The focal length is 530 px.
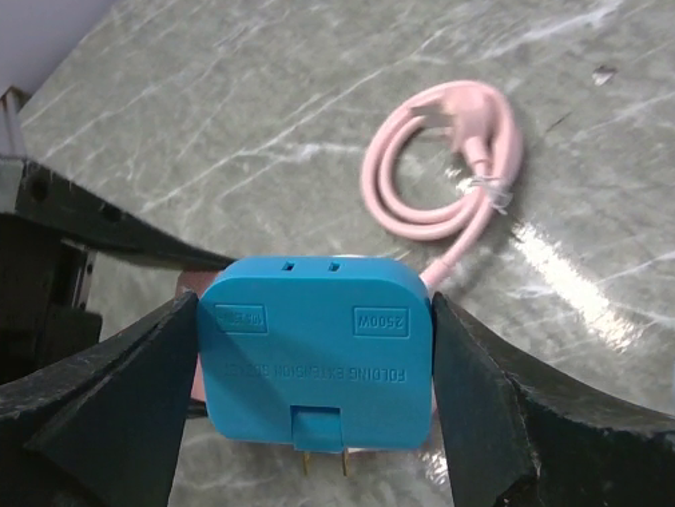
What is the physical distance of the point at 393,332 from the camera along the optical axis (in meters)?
0.134

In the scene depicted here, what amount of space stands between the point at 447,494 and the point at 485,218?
0.452ft

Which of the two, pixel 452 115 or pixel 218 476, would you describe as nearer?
pixel 452 115

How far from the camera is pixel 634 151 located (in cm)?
25.9

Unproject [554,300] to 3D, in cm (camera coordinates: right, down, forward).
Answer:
(10.5, 2.3, 25.6)

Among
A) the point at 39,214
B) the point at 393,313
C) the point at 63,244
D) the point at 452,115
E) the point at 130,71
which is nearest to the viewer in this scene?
the point at 393,313

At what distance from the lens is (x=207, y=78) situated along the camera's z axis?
1.501ft

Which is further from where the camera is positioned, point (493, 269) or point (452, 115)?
point (452, 115)

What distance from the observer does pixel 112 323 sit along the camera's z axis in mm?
417

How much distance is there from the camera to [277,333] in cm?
13.9

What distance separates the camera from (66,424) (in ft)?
0.247

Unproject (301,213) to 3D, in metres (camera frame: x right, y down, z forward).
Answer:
(-0.024, -0.027, 0.354)

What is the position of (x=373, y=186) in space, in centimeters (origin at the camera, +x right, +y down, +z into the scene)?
(2.2, -4.1, 32.2)

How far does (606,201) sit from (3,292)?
0.268 meters

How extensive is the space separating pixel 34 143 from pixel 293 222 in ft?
1.332

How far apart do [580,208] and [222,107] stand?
29.4 cm

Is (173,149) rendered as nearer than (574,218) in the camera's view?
No

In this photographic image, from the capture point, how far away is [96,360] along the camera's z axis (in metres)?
0.096

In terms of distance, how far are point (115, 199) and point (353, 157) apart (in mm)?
244

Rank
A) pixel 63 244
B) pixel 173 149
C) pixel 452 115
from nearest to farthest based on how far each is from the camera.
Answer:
1. pixel 63 244
2. pixel 452 115
3. pixel 173 149

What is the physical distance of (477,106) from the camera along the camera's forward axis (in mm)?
285

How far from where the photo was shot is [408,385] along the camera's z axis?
0.138 meters

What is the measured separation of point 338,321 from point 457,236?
0.563ft
